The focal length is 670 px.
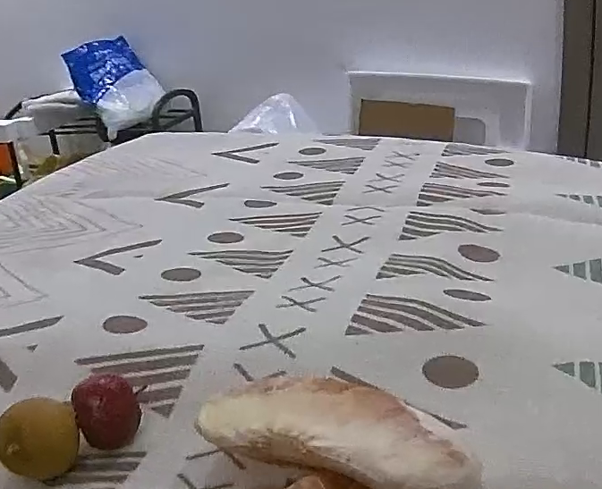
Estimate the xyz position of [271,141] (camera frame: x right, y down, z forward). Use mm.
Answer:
(-22, -77, 493)

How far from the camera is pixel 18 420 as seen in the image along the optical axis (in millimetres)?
187

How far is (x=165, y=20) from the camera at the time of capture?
6.145 feet

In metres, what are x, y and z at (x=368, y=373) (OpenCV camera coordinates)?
(0.023, 0.043, 0.220)

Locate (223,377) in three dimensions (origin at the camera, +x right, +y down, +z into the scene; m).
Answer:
(-0.027, 0.045, 0.225)

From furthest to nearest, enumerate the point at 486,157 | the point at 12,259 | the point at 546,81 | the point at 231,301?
1. the point at 546,81
2. the point at 486,157
3. the point at 12,259
4. the point at 231,301

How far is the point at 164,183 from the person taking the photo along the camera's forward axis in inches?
17.09

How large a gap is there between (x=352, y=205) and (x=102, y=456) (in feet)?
0.685

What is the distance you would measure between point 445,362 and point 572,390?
1.77 inches

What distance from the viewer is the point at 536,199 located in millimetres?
351

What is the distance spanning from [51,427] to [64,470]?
15 mm

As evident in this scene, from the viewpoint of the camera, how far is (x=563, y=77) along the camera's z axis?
1.496 metres

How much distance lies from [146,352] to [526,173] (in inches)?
10.44

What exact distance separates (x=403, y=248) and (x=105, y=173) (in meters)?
0.256

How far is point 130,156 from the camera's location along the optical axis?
0.504 m

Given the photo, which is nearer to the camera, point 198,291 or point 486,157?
point 198,291

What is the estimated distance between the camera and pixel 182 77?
1927mm

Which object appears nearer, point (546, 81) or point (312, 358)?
point (312, 358)

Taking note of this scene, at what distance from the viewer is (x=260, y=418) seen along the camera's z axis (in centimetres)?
17.9

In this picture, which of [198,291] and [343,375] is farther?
[198,291]

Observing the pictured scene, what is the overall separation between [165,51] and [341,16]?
0.557 metres

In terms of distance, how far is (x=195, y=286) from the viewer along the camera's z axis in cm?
28.7

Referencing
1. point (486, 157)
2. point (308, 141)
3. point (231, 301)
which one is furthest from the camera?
point (308, 141)
